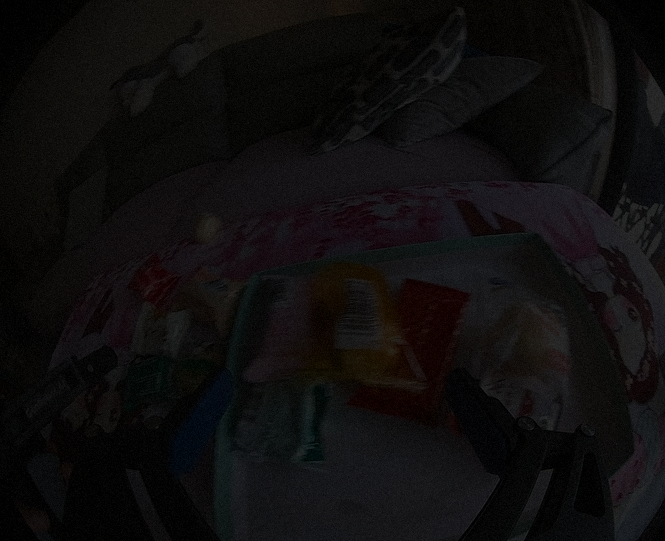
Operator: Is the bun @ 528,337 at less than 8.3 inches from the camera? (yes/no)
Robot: Yes.
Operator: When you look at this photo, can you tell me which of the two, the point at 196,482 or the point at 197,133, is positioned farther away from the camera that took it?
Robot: point at 197,133
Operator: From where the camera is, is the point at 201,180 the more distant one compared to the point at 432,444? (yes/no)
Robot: Yes.
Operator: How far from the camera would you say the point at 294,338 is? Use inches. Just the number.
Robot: 6.4
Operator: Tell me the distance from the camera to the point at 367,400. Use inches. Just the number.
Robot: 6.2
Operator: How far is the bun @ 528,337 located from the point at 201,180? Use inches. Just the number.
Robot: 34.5
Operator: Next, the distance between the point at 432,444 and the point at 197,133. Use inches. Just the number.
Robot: 43.8
